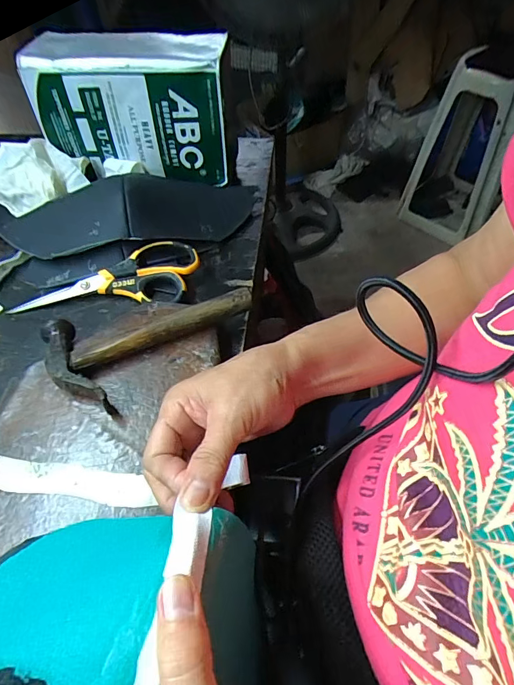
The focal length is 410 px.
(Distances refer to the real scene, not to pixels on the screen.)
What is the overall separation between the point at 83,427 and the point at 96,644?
0.584 ft

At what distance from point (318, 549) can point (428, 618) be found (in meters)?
0.12

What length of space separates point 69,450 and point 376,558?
0.23m

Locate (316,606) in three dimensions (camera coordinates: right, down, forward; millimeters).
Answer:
(40, 180, 277)

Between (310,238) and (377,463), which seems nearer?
(377,463)

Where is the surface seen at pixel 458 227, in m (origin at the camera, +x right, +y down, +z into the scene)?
(0.747, -0.427, 1.511)

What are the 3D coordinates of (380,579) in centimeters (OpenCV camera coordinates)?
(6.8, 12.9, 22.3)

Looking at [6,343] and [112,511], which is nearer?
[112,511]

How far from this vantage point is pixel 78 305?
43.2cm

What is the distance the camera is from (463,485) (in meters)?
0.19

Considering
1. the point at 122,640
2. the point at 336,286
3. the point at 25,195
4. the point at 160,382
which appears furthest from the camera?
the point at 336,286

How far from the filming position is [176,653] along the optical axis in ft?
0.51

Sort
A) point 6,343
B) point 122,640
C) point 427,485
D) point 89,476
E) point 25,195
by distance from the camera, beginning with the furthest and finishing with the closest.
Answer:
point 25,195 > point 6,343 > point 89,476 > point 427,485 > point 122,640

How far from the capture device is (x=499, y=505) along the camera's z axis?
16.8 cm

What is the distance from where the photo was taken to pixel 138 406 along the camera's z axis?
0.33 metres

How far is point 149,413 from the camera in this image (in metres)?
0.33

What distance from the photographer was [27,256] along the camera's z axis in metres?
0.46

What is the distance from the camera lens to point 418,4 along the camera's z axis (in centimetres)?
141.3

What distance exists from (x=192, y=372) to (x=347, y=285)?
116.1 centimetres

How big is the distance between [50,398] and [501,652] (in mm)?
332

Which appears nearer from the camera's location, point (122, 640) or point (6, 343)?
point (122, 640)

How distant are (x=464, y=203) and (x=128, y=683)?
1.85 metres

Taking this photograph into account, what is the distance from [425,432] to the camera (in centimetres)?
23.2
